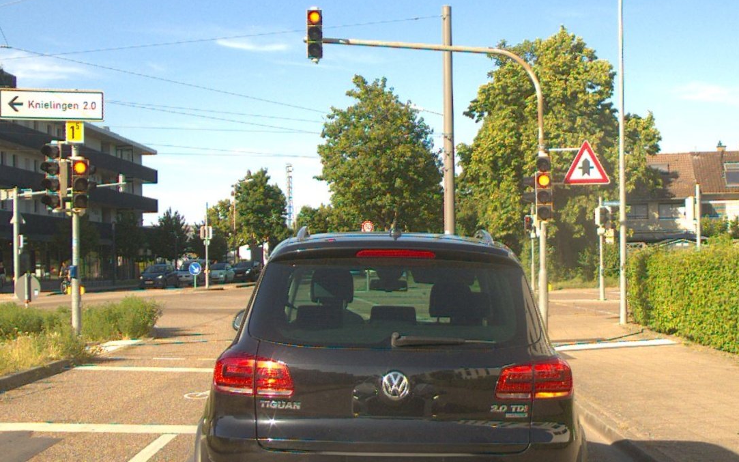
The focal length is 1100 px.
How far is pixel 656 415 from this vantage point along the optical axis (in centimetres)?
1034

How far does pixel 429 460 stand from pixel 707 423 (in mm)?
5808

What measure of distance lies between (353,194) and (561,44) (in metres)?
20.0

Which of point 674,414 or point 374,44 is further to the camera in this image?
point 374,44

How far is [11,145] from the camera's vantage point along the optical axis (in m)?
77.1

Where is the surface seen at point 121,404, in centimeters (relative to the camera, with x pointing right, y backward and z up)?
(-265, -1189, -177)

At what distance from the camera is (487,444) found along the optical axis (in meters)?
4.63

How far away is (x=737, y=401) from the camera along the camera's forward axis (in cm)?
1113

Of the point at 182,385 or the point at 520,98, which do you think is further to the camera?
the point at 520,98

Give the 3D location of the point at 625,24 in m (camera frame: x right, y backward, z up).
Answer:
(5.51, -23.63, 4.25)

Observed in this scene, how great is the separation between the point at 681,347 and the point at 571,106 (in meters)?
34.0

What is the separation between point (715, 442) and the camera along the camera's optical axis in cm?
868

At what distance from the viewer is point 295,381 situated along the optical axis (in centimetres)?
470

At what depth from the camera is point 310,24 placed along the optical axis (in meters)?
19.4

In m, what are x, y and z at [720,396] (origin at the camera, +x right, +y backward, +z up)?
(3.72, -11.51, -1.67)

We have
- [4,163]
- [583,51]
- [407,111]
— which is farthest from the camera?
[4,163]

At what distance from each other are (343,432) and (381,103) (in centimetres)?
6187

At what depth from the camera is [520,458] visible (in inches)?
181

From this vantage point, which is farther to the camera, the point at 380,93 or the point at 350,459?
the point at 380,93

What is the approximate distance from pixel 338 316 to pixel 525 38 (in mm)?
60999

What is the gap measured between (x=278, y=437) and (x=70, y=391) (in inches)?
353

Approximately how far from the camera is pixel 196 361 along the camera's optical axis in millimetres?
17171

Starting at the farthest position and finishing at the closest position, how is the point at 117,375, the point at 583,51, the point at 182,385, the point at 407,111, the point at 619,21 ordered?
the point at 407,111 > the point at 583,51 > the point at 619,21 > the point at 117,375 > the point at 182,385
